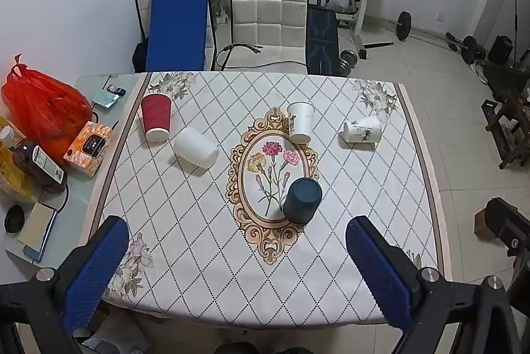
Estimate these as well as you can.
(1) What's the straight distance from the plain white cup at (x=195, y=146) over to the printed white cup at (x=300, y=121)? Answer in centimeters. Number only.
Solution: 25.7
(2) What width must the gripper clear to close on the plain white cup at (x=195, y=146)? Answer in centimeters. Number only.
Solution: 7.5
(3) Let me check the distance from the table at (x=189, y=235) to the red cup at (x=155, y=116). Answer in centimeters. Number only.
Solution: 30.7
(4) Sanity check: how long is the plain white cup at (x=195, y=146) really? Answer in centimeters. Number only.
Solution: 11.2
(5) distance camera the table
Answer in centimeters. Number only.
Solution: 55.1
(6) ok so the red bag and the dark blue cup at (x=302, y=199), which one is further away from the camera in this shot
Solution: red bag
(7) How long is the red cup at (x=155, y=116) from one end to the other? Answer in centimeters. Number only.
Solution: 13.3
